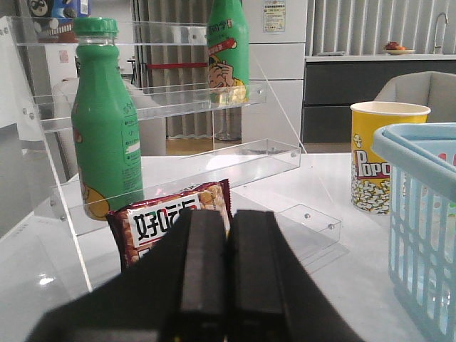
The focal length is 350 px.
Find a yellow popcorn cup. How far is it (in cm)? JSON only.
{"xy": [372, 115], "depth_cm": 55.0}
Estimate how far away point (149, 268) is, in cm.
7.8
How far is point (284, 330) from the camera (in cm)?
6.7
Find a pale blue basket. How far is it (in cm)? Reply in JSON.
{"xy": [418, 151], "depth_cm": 30.4}
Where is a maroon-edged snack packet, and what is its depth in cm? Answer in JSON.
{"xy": [140, 224], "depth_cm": 34.2}
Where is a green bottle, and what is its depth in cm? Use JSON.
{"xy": [103, 114], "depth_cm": 34.3}
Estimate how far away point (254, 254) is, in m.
0.087
